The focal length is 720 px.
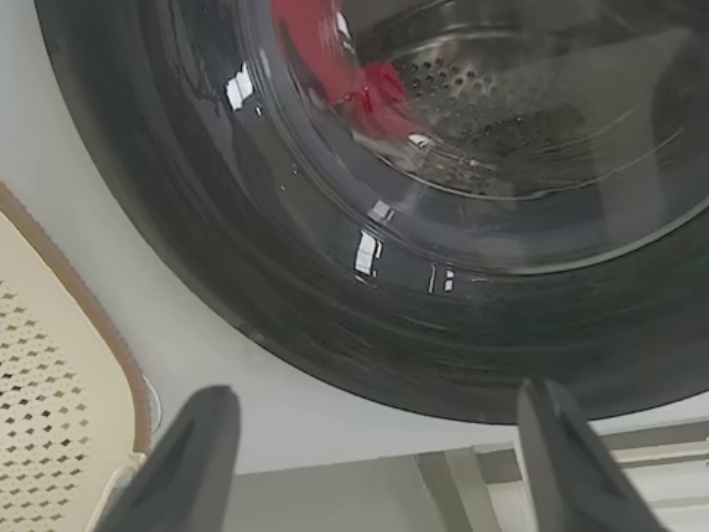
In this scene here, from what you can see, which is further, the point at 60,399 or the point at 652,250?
the point at 60,399

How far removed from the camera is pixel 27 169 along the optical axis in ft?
1.503

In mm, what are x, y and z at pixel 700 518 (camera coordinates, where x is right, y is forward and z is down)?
(748, 1504, 544)

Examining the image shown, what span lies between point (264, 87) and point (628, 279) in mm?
233

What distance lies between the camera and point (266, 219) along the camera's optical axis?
41.7 centimetres

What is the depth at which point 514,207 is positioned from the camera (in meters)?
0.443

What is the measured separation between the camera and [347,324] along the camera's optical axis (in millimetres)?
429

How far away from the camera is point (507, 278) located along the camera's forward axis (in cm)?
42.3

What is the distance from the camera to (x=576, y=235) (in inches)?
16.69

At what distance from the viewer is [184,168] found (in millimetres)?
402

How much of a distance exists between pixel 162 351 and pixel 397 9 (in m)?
0.285

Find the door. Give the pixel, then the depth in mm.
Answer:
[143,144], 397 mm

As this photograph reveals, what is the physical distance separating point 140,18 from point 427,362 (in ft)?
0.810

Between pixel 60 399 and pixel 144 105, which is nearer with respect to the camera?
pixel 144 105

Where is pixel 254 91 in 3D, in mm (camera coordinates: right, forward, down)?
(-56, 411, -98)

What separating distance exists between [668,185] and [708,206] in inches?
1.05

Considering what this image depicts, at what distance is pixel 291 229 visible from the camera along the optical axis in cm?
42.1

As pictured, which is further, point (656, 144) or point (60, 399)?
point (60, 399)
